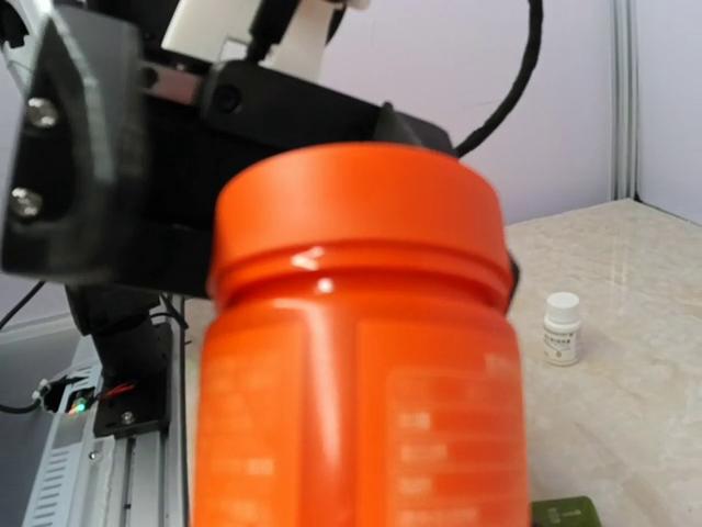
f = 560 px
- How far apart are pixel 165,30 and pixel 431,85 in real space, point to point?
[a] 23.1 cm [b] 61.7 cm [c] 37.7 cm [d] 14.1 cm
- [b]
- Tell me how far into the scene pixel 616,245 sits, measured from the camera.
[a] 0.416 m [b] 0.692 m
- [b]
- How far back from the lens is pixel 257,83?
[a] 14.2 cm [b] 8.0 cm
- [a]
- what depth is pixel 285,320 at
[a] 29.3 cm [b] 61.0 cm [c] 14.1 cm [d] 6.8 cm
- [d]
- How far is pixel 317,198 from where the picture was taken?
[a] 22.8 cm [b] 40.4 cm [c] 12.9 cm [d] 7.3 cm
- [d]
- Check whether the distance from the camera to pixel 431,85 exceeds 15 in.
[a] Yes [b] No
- [a]
